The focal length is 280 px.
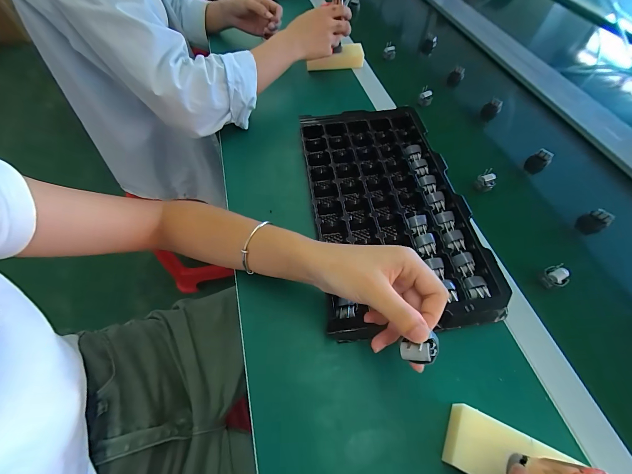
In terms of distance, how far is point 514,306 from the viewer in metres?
0.32

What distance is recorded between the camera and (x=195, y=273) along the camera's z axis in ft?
3.30

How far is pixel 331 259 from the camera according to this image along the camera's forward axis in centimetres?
24.5

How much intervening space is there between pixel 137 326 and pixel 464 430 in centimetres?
47.2

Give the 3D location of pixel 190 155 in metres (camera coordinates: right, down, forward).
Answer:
(-0.276, -0.179, 0.605)

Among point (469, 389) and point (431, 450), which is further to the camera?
point (469, 389)

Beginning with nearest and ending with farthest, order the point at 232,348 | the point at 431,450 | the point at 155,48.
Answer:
the point at 431,450 → the point at 155,48 → the point at 232,348

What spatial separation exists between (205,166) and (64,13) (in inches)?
12.09

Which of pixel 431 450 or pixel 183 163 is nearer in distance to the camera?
pixel 431 450

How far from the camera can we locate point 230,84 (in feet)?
1.37

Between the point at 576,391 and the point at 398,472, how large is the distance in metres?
0.20

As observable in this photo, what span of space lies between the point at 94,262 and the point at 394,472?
4.044 feet

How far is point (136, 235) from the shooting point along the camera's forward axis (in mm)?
313

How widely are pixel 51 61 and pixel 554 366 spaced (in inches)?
33.80

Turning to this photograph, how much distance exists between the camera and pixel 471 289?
316 millimetres

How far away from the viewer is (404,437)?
265 mm

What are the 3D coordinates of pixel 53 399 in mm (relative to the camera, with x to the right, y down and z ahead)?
(-196, 121, 206)

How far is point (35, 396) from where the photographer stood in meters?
0.20

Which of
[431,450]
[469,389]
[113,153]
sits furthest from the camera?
[113,153]

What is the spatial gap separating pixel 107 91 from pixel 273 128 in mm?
298

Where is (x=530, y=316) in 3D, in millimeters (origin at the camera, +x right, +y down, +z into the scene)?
(244, 91, 313)

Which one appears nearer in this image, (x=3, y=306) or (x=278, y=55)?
(x=3, y=306)

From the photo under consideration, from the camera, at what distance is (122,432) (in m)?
0.30
